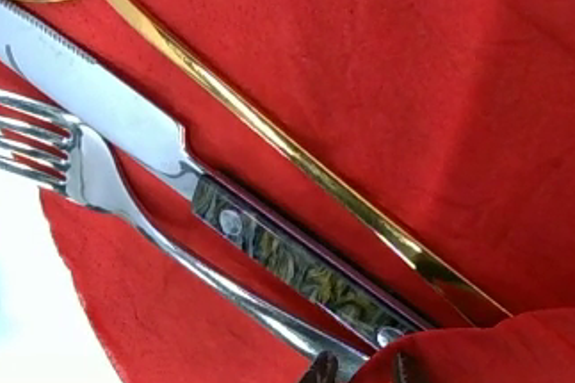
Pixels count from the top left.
Prompt: Relative to the fork at column 54, row 150, is a rightward gripper move in the camera view a move toward or away from it?
Response: away from

Prompt: Treating the picture as a map oriented with south at the top, which is further south: the fork at column 54, row 150 or the silver serrated knife at column 57, row 66?
Response: the silver serrated knife

